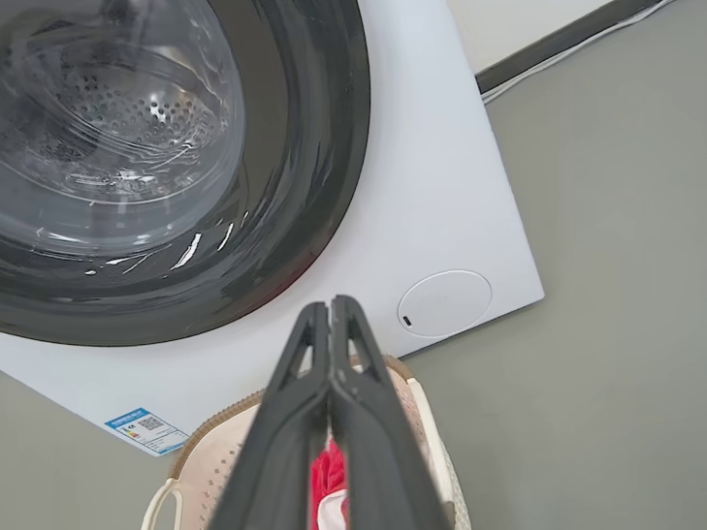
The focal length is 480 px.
Prompt: The surface at (214, 191) — depth? No need to be exact.
Response: About 427 mm.

Prompt: How far does the camera sit from the surface at (228, 166)? No need to be exact.
Response: About 413 mm.

Prompt: Not the pixel distance, the real one: how far is the surface at (611, 226) from the surface at (228, 166)? No need to be exact.
Response: About 483 mm.

Prompt: what is the distance from camera to the surface at (234, 311) minus the distance to the surface at (161, 44)
No need to be exact.
Response: About 119 mm.

Prompt: In this picture, how far from the camera is the surface at (436, 358)? No need to be exact.
Response: About 614 mm.

Prompt: Distance, the surface at (161, 44) to the surface at (216, 34)? No need to be exact.
Response: About 60 mm.

Prompt: Verify: the surface at (611, 226) has smaller depth from the camera than the surface at (216, 34). Yes or no?
Response: No.

Prompt: I'd like to know the distance between the surface at (436, 358) and the surface at (234, 311). No need to be exact.
Response: About 269 mm.

